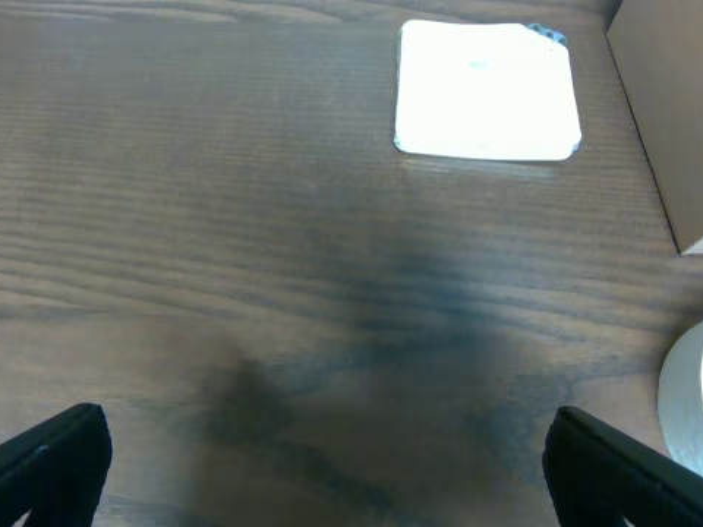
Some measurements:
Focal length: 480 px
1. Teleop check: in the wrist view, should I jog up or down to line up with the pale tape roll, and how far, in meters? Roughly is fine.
down 0.04
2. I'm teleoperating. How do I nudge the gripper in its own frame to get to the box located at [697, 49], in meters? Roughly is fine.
right 0.15, up 0.07, forward 0.13
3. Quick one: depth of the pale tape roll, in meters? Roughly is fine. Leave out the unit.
0.14
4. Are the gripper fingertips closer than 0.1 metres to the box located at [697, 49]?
Nope.
